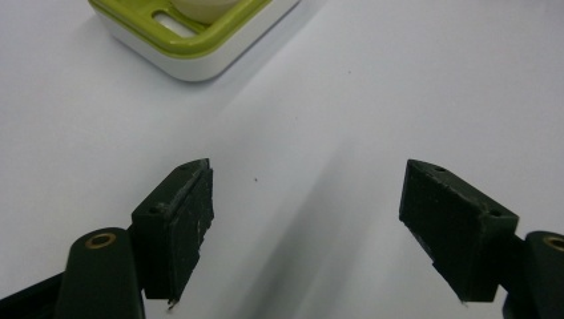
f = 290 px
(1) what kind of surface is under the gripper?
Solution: a plain, pale flat surface
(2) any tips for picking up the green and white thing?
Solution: move the gripper over to it first, then grip it gently by its rim and keep it level so whatever's on it doesn't slide off.
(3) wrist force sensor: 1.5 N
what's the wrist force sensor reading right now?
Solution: 1.5 N
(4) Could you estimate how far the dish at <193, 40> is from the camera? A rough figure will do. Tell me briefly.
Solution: The estimated depth of the dish at <193, 40> from the camera is 15 cm.
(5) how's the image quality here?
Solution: it's a bit soft and grainy, with fairly dim, cool lighting.
